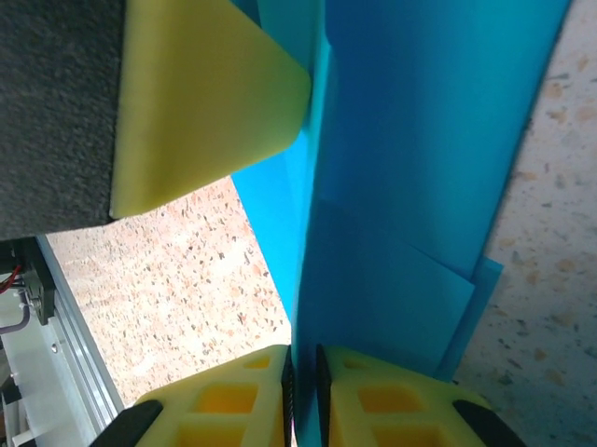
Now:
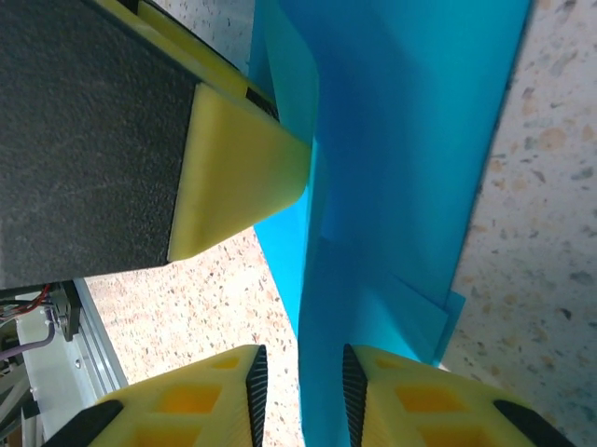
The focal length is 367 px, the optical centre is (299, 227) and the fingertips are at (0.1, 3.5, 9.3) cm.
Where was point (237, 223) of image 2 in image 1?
[209, 170]
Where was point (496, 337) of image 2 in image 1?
[544, 313]
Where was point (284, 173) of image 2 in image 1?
[272, 106]
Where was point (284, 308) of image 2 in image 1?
[273, 284]
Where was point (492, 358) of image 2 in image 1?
[536, 339]
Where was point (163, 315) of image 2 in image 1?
[140, 295]
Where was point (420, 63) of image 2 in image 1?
out of view
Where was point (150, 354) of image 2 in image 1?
[128, 337]
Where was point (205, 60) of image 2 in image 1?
out of view
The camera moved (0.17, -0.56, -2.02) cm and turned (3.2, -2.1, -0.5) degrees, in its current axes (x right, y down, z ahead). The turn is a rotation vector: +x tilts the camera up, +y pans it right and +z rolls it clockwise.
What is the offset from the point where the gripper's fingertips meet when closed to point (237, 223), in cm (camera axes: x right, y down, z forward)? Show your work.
In image 1: (209, 170)
Lens distortion: small
Corrected for the turn = (209, 170) rotated by (-3.2, 2.1, 0.5) degrees = (224, 191)
Shift in y = 191 - 223 = -32 px
Pixels from centre = 191 - 227 = -36 px
Depth = (focal length * move down - pixels from centre * move ahead) / shift = (367 * (-0.56) - (-36) * (-2.02)) / (-32) = (-205.52 - 72.72) / (-32) = -278.24 / (-32) = 8.7 cm
Right of the camera = (x - centre x) * depth / focal length = (237 - 299) * 8.7 / 367 = -1.5 cm
Down from the camera = (y - centre y) * depth / focal length = (223 - 227) * 8.7 / 367 = -0.1 cm
Offset = (right, down, depth) - fingertips = (-1.5, -0.1, 8.7) - (0.1, 3.5, 9.3) = (-1.6, -3.6, -0.6) cm
Is that point where the fingertips would close? no
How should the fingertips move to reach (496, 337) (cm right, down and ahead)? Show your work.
In image 1: (544, 313)
Lens distortion: small
Corrected for the turn = (544, 313) rotated by (-3.2, 2.1, 0.5) degrees = (567, 340)
Shift in x = 567 - 496 = 71 px
Pixels from centre = 567 - 299 = 268 px
Depth = (focal length * move right - pixels from centre * move ahead) / shift = (367 * 0.17 - 268 * (-2.02)) / 71 = (62.39 - (-541.36)) / 71 = 603.75 / 71 = 8.5 cm
Right of the camera = (x - centre x) * depth / focal length = (496 - 299) * 8.5 / 367 = 4.6 cm
Down from the camera = (y - centre y) * depth / focal length = (337 - 227) * 8.5 / 367 = 2.5 cm
Offset = (right, down, depth) - fingertips = (4.6, 2.5, 8.5) - (0.1, 3.5, 9.3) = (4.5, -1.0, -0.8) cm
Is that point where the fingertips would close? maybe
